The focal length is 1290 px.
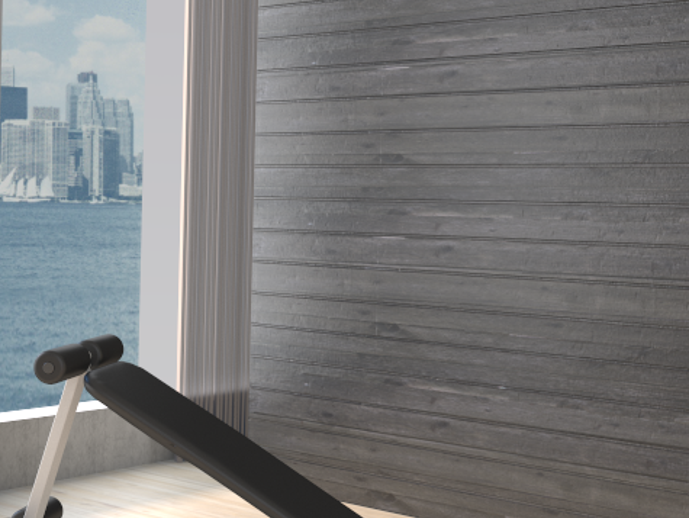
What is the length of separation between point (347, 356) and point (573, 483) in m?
1.03

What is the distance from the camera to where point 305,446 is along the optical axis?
16.3 feet

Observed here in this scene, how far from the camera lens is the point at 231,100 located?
18.6 feet

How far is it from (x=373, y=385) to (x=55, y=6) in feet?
99.8

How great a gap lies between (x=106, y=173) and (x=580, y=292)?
101 feet

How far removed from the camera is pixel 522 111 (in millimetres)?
4325

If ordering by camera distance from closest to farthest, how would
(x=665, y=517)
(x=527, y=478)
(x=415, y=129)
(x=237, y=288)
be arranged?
(x=665, y=517) → (x=527, y=478) → (x=415, y=129) → (x=237, y=288)

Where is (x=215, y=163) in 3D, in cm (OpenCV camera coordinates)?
(-56, -42, 561)

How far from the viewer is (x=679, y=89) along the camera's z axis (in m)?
3.96

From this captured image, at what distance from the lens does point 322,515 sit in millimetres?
3182

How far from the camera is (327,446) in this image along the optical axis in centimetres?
491

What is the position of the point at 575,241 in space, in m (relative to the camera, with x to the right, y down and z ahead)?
(0.76, -0.06, 4.21)

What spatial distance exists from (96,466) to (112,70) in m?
29.7

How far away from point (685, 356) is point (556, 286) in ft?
1.64

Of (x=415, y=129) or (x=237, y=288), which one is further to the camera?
(x=237, y=288)

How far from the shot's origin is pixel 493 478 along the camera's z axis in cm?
443

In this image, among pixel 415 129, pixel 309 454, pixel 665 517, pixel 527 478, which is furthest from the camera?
pixel 309 454

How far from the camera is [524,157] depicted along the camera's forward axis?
4.32 metres

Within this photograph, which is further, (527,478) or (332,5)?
(332,5)

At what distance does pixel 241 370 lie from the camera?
5.81 metres

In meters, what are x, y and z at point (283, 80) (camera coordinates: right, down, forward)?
(-0.24, -0.70, 5.02)

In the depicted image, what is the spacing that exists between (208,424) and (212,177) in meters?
2.42
